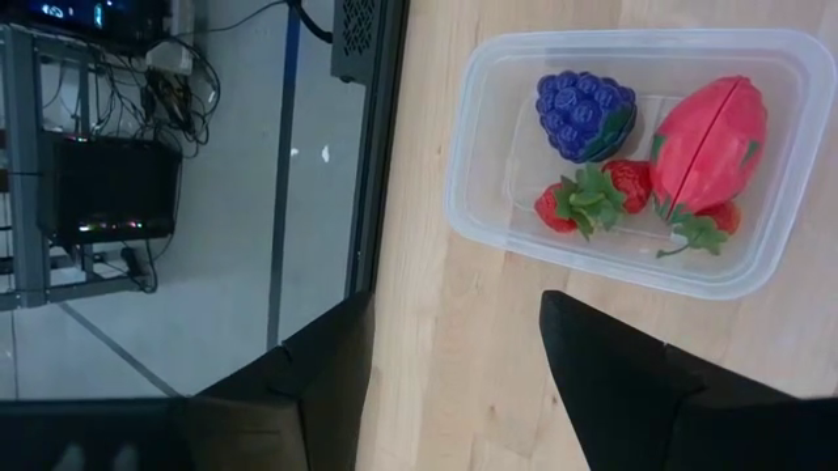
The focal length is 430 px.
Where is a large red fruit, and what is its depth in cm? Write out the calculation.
Pixel: (709, 141)
Edge pixels: (686, 98), (729, 200)
Size in the image = sqrt((729 - 686)^2 + (200 - 98)^2) = 111 px
True size ≈ 5.4 cm
Distance from the camera = focal length * true size / size in the image = 430 * 5.4 / 111 = 20.9 cm
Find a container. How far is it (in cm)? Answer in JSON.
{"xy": [504, 165], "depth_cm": 30.0}
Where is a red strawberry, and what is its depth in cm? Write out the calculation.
Pixel: (559, 224)
Edge pixels: (545, 190), (561, 231)
Size in the image = sqrt((561 - 545)^2 + (231 - 190)^2) = 44 px
True size ≈ 2.7 cm
Distance from the camera = focal length * true size / size in the image = 430 * 2.7 / 44 = 26.4 cm
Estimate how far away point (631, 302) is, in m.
0.27
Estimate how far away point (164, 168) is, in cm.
213.4
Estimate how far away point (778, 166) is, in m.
0.20
